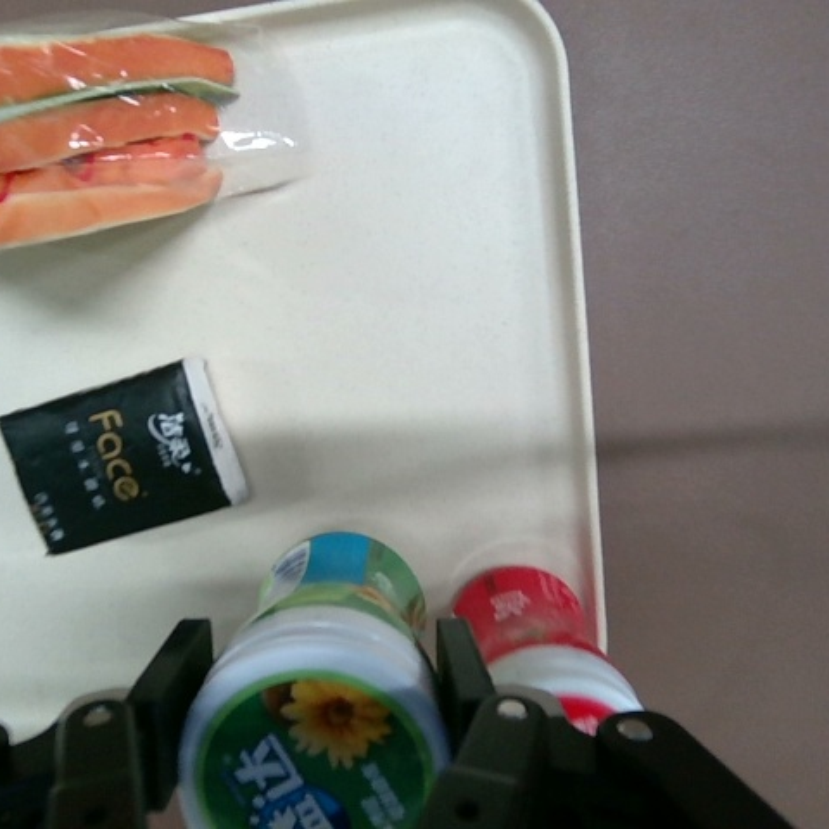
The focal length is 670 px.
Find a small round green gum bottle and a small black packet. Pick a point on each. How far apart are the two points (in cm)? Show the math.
Small round green gum bottle: pixel (313, 708), depth ~ 12.3 cm
Small black packet: pixel (120, 456), depth ~ 23.4 cm
Difference in the image plane ~ 8.7 cm
Depth difference = 23.4 - 12.3 = 11.1 cm
Distance = sqrt(difference in the image plane**2 + depth difference**2) = sqrt(8.7**2 + 11.1**2) = 14.1 cm
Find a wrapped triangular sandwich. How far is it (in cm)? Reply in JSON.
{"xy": [71, 130], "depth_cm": 17.1}
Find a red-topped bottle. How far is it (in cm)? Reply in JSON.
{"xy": [529, 626], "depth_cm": 21.4}
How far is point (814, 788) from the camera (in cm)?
26.6
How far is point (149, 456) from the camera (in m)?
0.23
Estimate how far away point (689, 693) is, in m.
0.26
